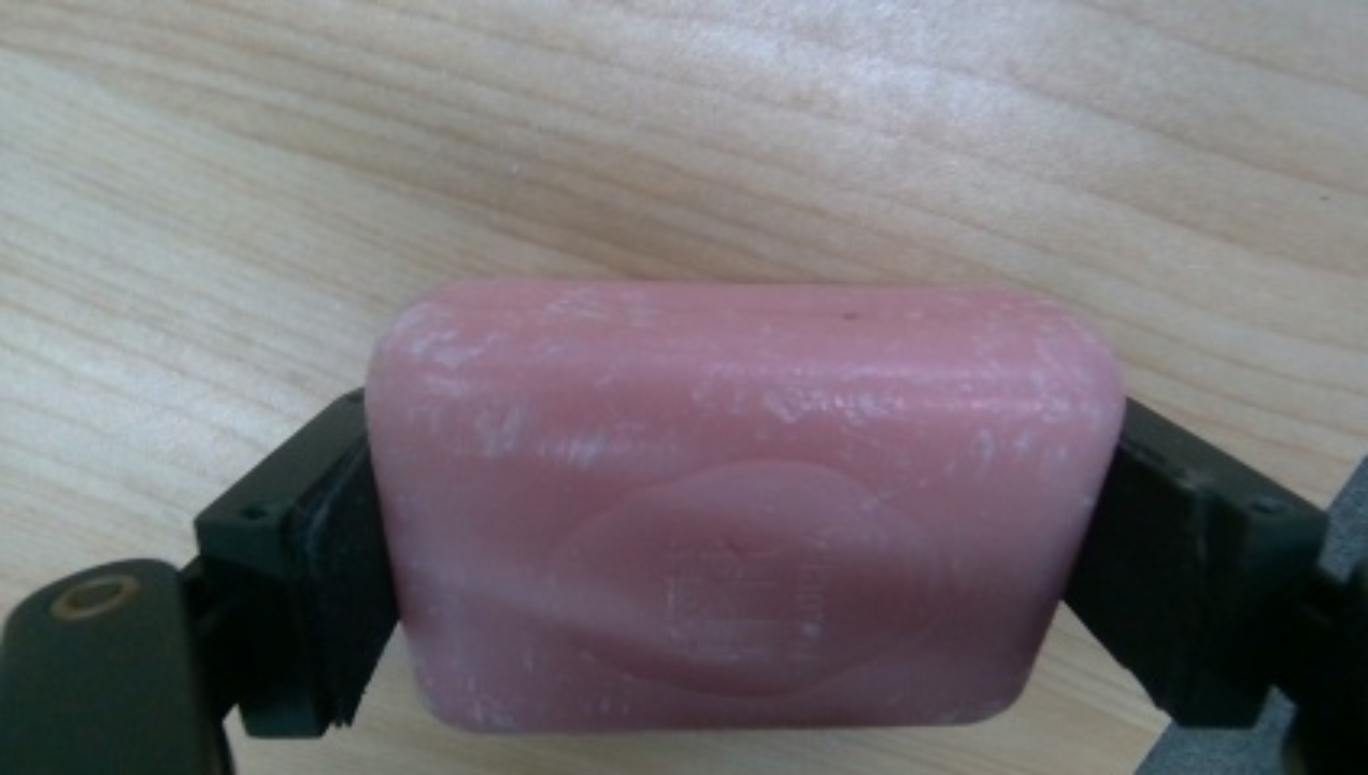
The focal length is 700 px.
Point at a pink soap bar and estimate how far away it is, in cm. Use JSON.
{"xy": [737, 489], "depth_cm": 6.6}
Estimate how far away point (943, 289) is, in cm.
7.5
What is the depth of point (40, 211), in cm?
9.6
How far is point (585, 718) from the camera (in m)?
0.080
